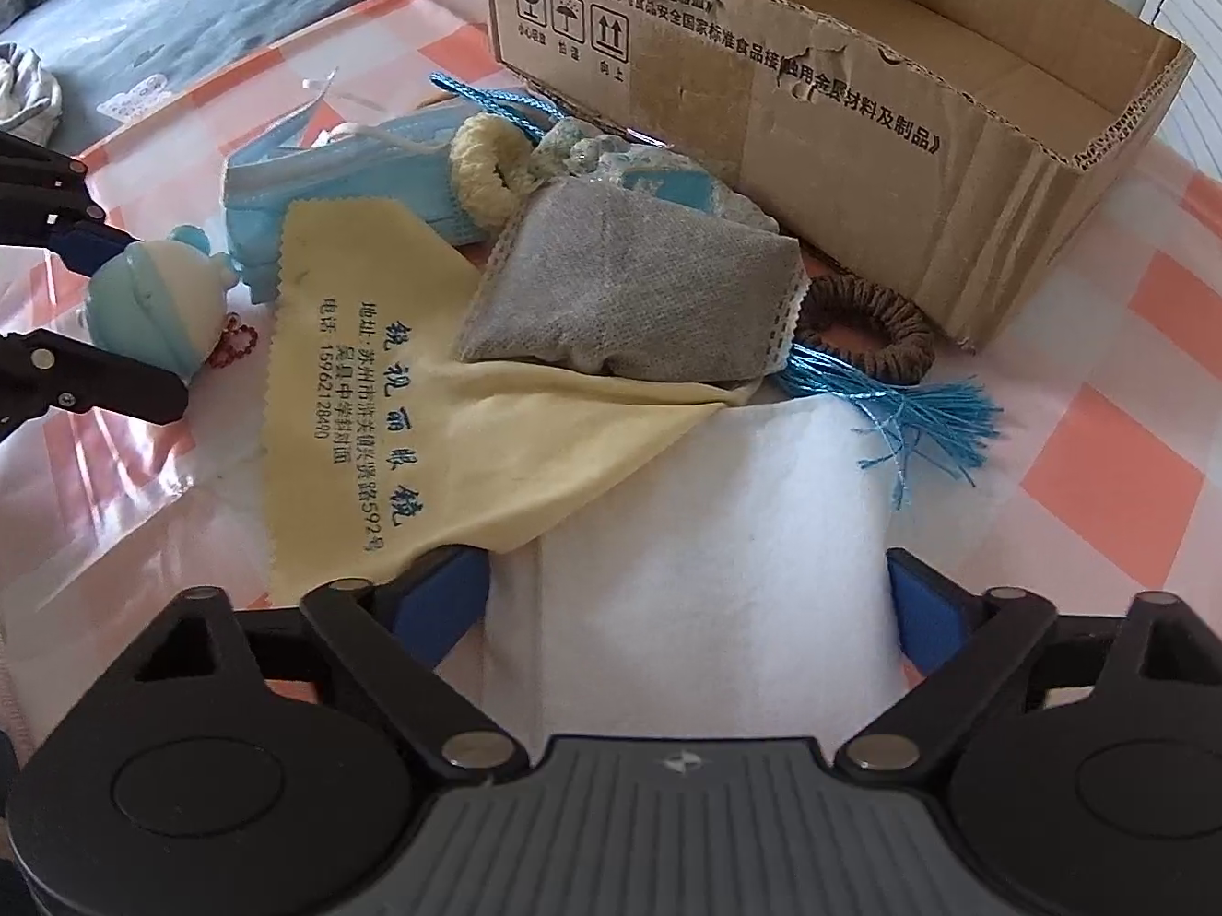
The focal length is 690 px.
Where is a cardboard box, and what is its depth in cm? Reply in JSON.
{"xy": [918, 95], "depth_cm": 15.5}
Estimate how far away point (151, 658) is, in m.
0.065
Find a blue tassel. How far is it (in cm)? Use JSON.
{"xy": [954, 415], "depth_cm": 18.3}
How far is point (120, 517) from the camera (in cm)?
14.3
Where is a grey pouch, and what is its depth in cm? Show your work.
Location: (605, 277)
Edge pixels: (487, 265), (801, 300)
Apparent size = √((801 - 487)² + (300 - 265)²) = 316 px
Real size ≈ 8.6 cm
Distance = focal length · real size / apparent size = 690 · 8.6 / 316 = 18.8 cm
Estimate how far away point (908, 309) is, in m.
0.195
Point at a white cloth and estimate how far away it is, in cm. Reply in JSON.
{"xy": [718, 598], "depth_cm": 14.5}
